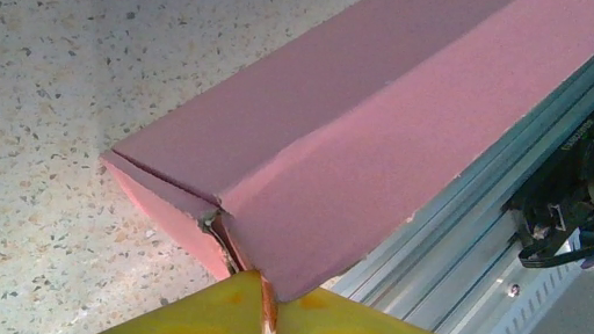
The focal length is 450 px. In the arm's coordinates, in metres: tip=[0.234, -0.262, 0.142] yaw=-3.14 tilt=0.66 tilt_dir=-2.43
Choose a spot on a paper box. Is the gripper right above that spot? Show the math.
Paper box: at (390, 111)
Spot straight below the gripper: (131, 198)
Offset right in the picture ≈ 0.036 m
Offset up in the picture ≈ 0.039 m
Picture right, in the arm's axes = (cos(yaw), sin(yaw)) = (cos(-3.14), sin(-3.14)) = (-1.000, -0.002)
Picture up, in the arm's axes = (-sin(yaw), cos(yaw)) = (0.002, -1.000)
Move = offset right * picture right + offset up * picture up = 0.036 * (-1.000, -0.002) + 0.039 * (0.002, -1.000) = (-0.036, -0.039) m
New position = tip + move = (0.234, -0.262) + (-0.036, -0.039) = (0.198, -0.301) m
Length of the move = sqrt((-0.036)^2 + (-0.039)^2) = 0.053 m
Lined up (within 0.02 m)? 0.053 >= 0.02, so no
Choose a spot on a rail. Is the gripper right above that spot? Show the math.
Rail: at (495, 252)
Spot straight below the gripper: (131, 198)
Offset right in the picture ≈ 0.282 m
Offset up in the picture ≈ -0.072 m
Picture right, in the arm's axes = (cos(yaw), sin(yaw)) = (cos(-3.14), sin(-3.14)) = (-1.000, -0.002)
Picture up, in the arm's axes = (-sin(yaw), cos(yaw)) = (0.002, -1.000)
Move = offset right * picture right + offset up * picture up = 0.282 * (-1.000, -0.002) + (-0.072) * (0.002, -1.000) = (-0.282, 0.071) m
New position = tip + move = (0.234, -0.262) + (-0.282, 0.071) = (-0.048, -0.191) m
Length of the move = sqrt((-0.282)^2 + 0.071^2) = 0.291 m
Lined up (within 0.02 m)? 0.291 >= 0.02, so no
